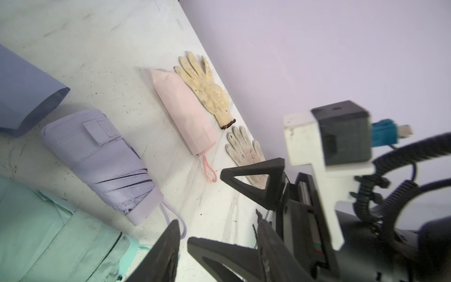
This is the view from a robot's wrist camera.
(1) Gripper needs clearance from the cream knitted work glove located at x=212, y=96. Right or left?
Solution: right
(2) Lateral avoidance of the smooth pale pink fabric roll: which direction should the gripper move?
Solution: right
